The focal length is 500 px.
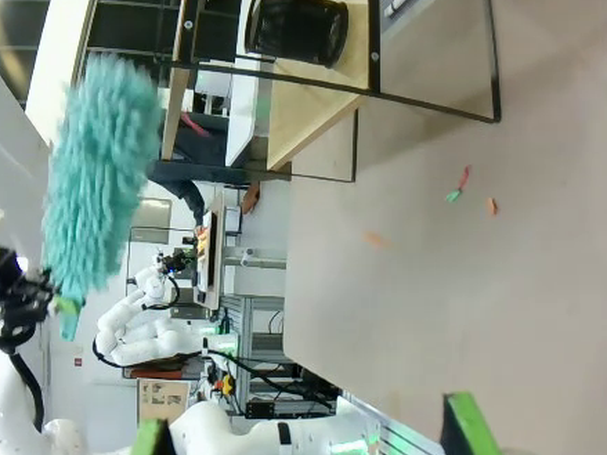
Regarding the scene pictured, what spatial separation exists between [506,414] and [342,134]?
0.635m

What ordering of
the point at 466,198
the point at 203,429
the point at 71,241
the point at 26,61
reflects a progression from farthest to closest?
the point at 26,61 > the point at 203,429 > the point at 466,198 > the point at 71,241

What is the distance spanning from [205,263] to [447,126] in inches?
77.30

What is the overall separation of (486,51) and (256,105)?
142.9 centimetres

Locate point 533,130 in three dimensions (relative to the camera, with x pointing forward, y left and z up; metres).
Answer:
(0.456, -0.229, 0.099)

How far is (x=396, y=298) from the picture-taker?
705mm

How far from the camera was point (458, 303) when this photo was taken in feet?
1.827

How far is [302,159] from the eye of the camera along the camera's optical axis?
1.196 m

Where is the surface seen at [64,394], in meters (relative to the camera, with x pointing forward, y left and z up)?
(4.942, 2.707, -1.858)

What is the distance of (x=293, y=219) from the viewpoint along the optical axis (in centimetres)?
122.7

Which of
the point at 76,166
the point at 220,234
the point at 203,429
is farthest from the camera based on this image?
the point at 220,234

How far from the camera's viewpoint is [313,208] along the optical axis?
1096 mm

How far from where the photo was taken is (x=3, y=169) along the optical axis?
11.919 ft

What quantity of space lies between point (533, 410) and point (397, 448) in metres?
0.558

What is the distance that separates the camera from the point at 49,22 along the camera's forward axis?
4788 mm

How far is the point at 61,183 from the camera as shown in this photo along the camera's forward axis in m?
0.473

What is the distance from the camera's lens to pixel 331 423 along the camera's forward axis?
40.38 inches

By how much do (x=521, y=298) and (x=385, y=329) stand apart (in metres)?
0.298

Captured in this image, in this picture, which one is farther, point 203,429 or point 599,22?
point 203,429

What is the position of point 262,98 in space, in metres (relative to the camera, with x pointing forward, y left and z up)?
(1.868, 0.157, 0.496)

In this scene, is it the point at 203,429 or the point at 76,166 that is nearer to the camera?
the point at 76,166

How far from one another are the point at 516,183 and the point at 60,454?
2.997ft

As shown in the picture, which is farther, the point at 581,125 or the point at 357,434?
the point at 357,434
